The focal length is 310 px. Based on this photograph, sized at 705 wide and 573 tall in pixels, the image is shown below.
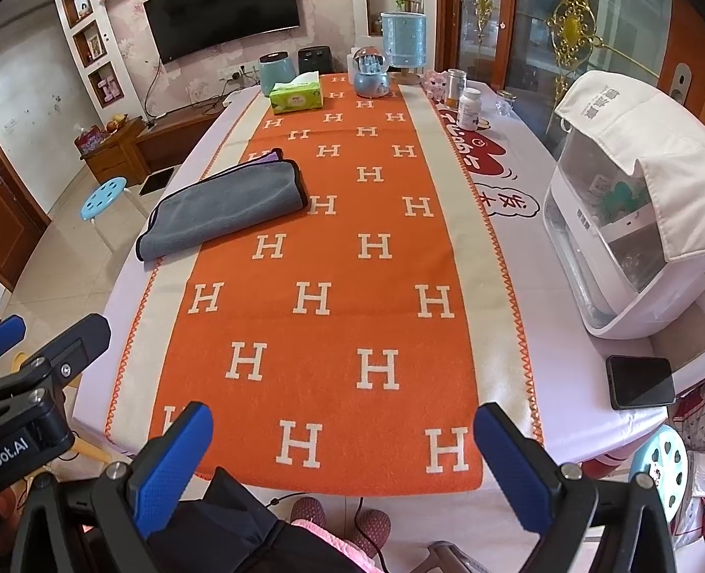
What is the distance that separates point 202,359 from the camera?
336 mm

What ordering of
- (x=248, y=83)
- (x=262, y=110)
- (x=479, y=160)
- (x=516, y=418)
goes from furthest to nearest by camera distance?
(x=248, y=83)
(x=262, y=110)
(x=479, y=160)
(x=516, y=418)

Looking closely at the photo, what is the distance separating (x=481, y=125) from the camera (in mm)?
656

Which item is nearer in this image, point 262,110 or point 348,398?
point 348,398

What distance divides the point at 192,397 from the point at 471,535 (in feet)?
3.266

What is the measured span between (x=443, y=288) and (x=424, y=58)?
0.812 meters

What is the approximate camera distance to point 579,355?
312mm

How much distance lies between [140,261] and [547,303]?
627mm

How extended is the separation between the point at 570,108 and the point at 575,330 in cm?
29.5

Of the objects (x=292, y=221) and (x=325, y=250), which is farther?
(x=292, y=221)

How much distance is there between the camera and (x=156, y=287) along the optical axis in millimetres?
406

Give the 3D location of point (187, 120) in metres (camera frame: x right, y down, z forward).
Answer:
(-1.186, -1.254, 1.807)

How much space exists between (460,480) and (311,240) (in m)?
0.356

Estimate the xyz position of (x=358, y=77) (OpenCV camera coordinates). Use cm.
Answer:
(2.2, -58.5, 72.1)

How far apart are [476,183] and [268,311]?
0.415 metres

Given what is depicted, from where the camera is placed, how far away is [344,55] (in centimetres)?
180.7

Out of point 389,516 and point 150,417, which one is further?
point 389,516

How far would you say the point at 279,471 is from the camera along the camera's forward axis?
0.261 metres

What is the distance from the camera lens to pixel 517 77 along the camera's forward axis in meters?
0.703

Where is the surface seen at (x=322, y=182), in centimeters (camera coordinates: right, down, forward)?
(-5.0, -18.2, 51.8)

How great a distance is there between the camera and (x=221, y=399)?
0.306m

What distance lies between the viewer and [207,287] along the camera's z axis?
1.307 ft

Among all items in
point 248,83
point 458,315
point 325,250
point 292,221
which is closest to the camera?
point 458,315
